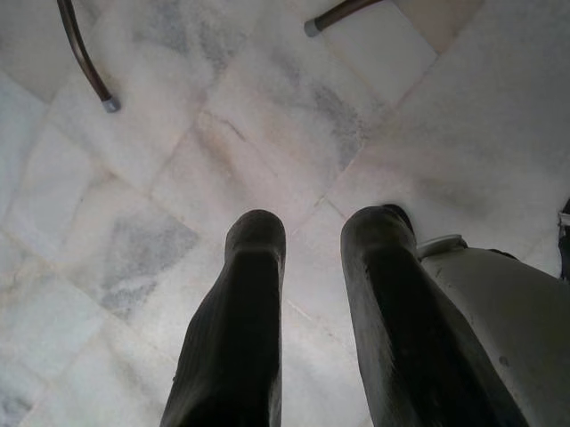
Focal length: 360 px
Which has the larger distance to the camera, point (197, 318) or point (243, 113)?
point (243, 113)
What's the camera depth reading for point (133, 276) in millimeters? Digits only.
692
Could you work out the distance between point (133, 276) and point (202, 33) in millimeters? Digits only.
459
What's the depth to point (94, 57) in millimeters? Digits only.
664
What's the z-distance of point (202, 33) from the camera in millimeters? Digits only.
628
What's the camera's distance to point (83, 161) in millimeters? Digits only.
687
Estimate depth: point (148, 68). Answer in millimeters. Digits only.
649
How far do you reckon point (148, 68) is from point (243, 113) in millimeters? Digits only.
194
